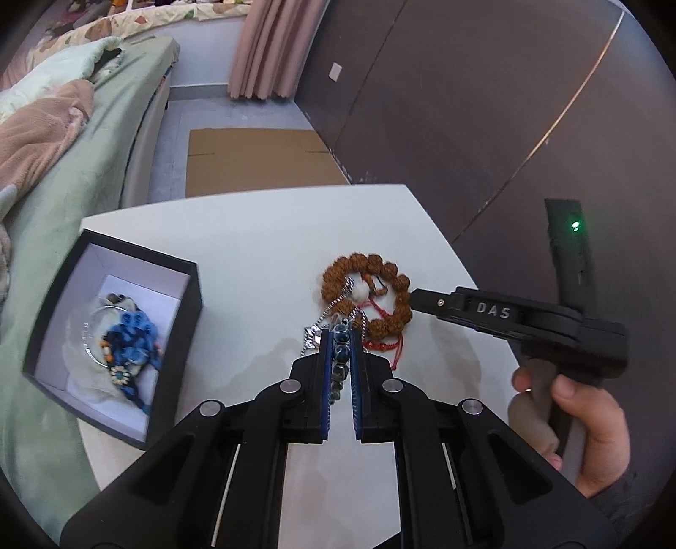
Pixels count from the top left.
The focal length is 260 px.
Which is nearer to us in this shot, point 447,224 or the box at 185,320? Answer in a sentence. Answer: The closer one is the box at 185,320.
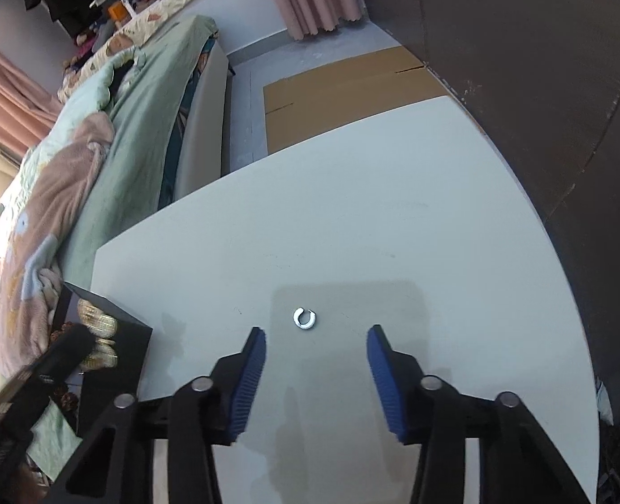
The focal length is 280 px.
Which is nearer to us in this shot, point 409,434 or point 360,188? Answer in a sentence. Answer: The closer one is point 409,434.
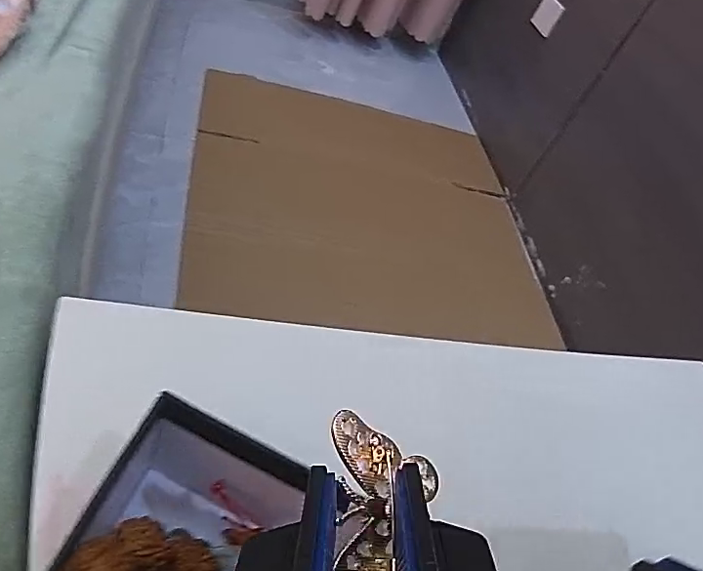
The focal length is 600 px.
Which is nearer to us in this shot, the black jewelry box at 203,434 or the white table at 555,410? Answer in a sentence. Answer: The closer one is the black jewelry box.
